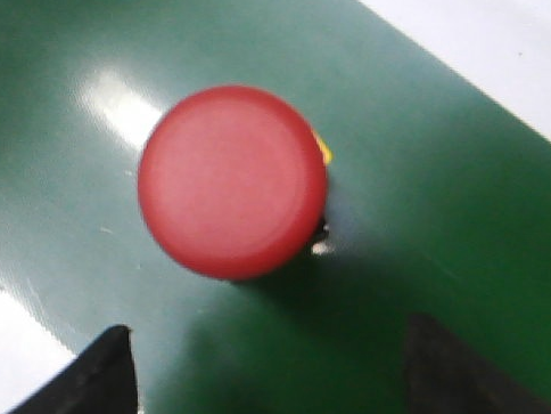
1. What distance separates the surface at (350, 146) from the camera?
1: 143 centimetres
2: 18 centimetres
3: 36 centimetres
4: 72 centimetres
2: 18 centimetres
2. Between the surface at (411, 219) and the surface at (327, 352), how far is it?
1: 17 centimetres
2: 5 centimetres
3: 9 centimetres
2: 5 centimetres
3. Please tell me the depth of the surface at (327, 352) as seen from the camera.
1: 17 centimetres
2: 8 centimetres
1: 17 centimetres
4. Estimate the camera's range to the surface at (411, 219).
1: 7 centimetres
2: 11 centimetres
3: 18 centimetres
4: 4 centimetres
3: 18 centimetres
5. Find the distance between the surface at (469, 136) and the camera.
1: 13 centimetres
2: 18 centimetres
2: 18 centimetres
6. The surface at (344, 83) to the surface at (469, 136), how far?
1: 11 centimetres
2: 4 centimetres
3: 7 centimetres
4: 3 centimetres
2: 4 centimetres
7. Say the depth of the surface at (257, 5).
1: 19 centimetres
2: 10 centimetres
1: 19 centimetres
